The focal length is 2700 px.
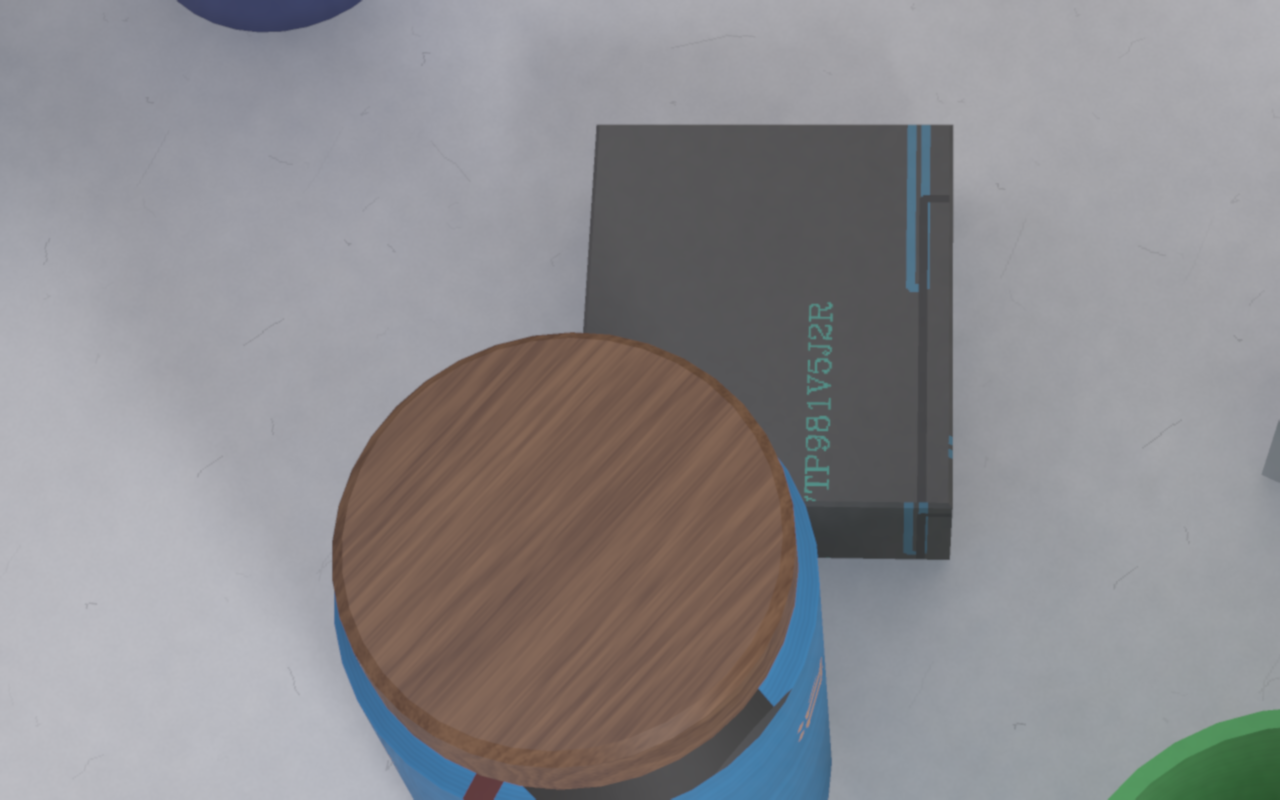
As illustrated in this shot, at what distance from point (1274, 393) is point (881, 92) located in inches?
4.17

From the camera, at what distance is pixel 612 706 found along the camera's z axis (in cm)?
39.7

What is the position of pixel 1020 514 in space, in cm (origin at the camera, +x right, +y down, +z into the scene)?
(7.5, 2.3, 53.4)

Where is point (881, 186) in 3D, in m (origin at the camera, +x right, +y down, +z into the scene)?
(0.048, -0.042, 0.536)

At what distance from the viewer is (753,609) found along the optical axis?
40.2 centimetres

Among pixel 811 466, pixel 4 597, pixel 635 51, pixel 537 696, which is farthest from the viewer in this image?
pixel 635 51

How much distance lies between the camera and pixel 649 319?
1.731 ft

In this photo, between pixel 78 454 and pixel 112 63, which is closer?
pixel 78 454

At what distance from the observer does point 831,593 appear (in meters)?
0.531

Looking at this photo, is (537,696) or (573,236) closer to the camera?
(537,696)

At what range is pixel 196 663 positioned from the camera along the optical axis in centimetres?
53.6

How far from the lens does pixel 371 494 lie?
415mm

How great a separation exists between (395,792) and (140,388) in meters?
0.105

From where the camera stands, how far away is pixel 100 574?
0.546 m

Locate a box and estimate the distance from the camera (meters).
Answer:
(799, 302), 0.526 meters

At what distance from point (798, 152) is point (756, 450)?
0.141 meters

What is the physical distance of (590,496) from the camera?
0.412 meters

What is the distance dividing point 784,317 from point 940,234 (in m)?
0.035
